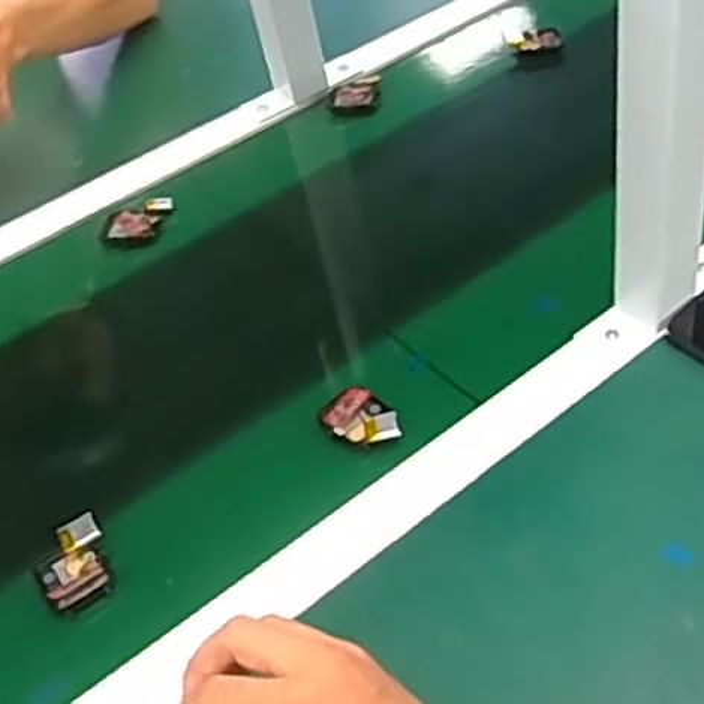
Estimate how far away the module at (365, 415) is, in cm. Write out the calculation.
Endpoints: (319, 418), (398, 418)
Real size ≈ 5.1 cm
Size in pixels = 398 - 319 = 79 px
Focal length ≈ 950 px
Distance from the camera = focal length × real size / size in pixels = 950 × 5.1 / 79 = 61.3 cm
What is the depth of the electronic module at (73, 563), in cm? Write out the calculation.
Endpoints: (58, 526), (92, 602)
Real size ≈ 4.8 cm
Size in pixels = √((92 - 58)² + (602 - 526)²) = 83 px
Distance from the camera = focal length × real size / size in pixels = 950 × 4.8 / 83 = 54.9 cm
